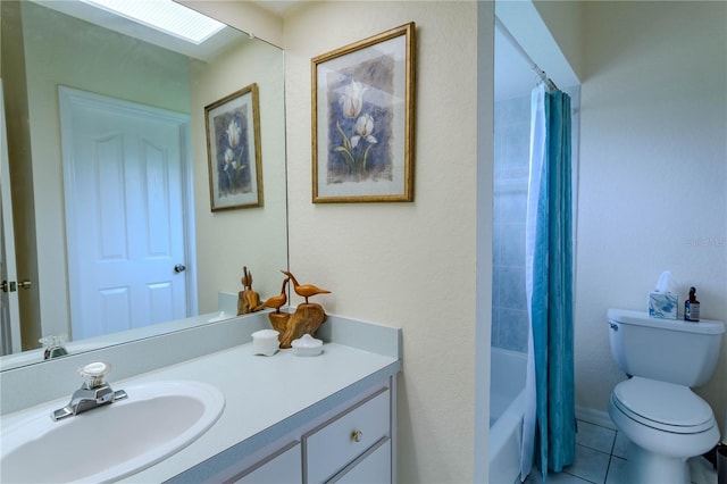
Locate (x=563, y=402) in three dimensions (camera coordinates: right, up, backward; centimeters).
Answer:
(100, -80, -177)

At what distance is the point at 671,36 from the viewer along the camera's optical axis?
6.37 feet

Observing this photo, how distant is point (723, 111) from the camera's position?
1.82 metres

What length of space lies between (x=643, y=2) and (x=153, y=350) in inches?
116

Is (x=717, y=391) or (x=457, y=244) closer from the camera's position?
(x=457, y=244)

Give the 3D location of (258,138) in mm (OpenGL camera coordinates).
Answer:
(-454, 449, -1530)

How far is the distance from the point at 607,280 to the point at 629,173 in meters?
0.64

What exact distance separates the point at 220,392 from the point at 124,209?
0.66m

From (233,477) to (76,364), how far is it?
0.60 meters

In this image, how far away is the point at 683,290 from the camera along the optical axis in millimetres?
1927

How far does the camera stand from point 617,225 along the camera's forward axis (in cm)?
212

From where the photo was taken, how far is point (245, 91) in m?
1.49

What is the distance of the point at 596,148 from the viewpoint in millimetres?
2170

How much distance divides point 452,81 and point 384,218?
18.9 inches

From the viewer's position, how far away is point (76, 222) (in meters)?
1.04

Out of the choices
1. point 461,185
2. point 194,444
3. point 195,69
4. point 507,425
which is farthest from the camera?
point 507,425

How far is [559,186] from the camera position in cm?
179

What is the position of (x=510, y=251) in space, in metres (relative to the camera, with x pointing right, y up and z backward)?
(1.00, -0.07, -2.41)

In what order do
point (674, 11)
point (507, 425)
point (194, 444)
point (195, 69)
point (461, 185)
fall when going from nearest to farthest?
point (194, 444), point (461, 185), point (195, 69), point (507, 425), point (674, 11)

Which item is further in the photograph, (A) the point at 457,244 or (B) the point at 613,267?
(B) the point at 613,267

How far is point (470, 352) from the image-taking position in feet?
3.51

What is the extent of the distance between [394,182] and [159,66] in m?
0.91

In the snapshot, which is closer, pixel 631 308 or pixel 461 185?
pixel 461 185
